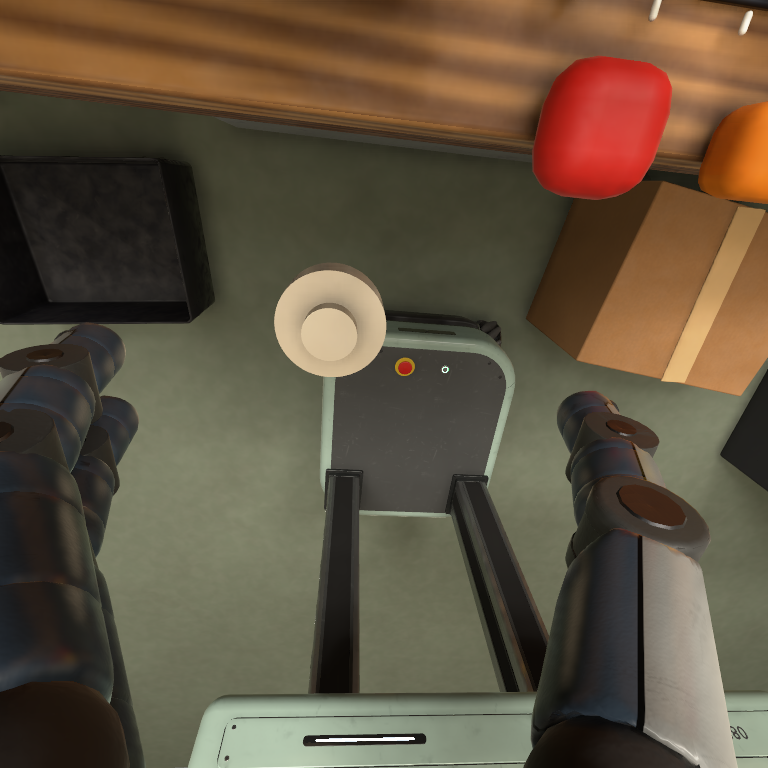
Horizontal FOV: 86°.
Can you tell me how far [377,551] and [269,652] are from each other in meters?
0.79

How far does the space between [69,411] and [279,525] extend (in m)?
1.57

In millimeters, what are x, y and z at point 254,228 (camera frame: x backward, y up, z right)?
(-1059, 405, -337)

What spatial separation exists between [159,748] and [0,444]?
3.10m

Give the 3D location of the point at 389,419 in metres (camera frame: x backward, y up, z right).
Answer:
(-1.037, -0.091, 0.014)

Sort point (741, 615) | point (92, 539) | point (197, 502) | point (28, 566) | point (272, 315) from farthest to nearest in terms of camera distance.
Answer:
point (741, 615) > point (197, 502) > point (272, 315) > point (92, 539) > point (28, 566)

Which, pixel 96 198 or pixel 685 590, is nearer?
pixel 685 590

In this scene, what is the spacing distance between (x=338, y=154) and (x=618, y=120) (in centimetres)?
91.7

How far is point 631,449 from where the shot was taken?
0.10m

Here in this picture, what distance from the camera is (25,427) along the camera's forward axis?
66 millimetres

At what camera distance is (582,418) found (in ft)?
0.39

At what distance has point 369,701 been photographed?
1.272ft

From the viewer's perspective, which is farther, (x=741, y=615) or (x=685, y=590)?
(x=741, y=615)

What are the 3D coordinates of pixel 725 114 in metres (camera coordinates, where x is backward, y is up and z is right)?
(-0.259, 0.172, 0.218)

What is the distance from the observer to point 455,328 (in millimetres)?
1027

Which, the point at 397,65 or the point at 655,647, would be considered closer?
the point at 655,647

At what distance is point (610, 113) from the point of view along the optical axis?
0.21 meters

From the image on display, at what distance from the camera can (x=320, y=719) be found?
1.210 feet

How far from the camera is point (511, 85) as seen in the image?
0.25 meters

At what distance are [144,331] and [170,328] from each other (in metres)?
0.07

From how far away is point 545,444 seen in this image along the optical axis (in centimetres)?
142.3

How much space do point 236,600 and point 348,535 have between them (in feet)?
3.62

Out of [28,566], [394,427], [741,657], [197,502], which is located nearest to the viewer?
[28,566]
